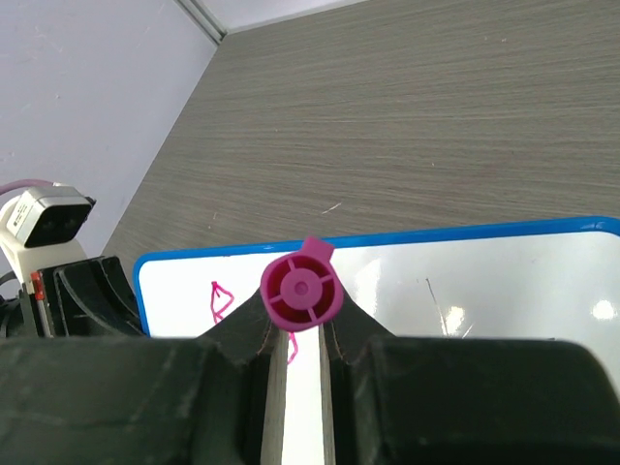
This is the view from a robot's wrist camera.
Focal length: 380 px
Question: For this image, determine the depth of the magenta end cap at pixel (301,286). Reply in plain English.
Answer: Roughly 3.3 inches.

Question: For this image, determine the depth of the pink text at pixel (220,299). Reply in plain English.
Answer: Roughly 9.5 inches.

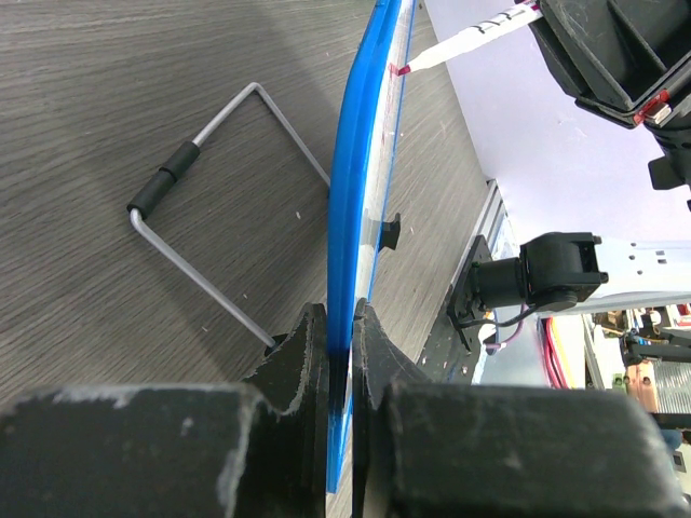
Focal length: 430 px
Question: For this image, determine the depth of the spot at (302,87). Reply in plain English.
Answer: Roughly 13.3 inches.

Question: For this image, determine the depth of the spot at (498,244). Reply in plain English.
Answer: Roughly 28.8 inches.

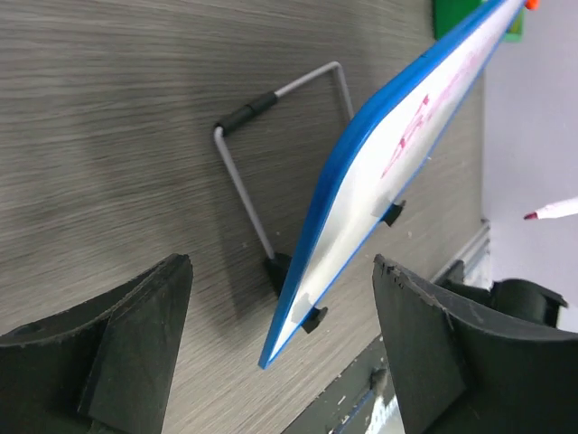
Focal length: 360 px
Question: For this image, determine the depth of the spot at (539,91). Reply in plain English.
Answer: Roughly 25.3 inches.

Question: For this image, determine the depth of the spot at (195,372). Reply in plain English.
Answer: Roughly 9.0 inches.

